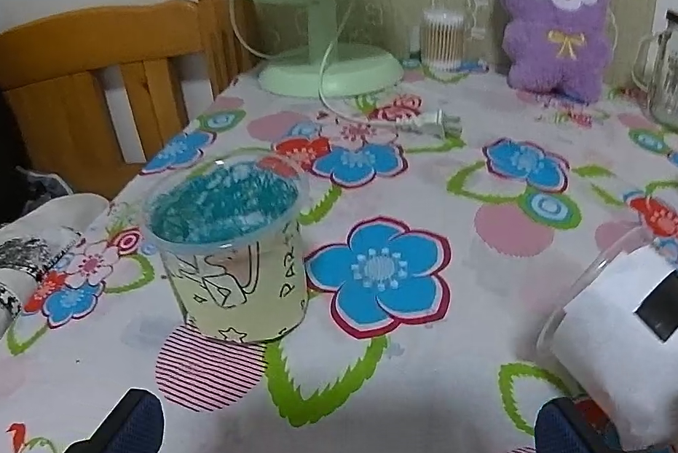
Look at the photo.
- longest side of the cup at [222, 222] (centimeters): 9.0
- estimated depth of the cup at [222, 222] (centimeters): 22.8
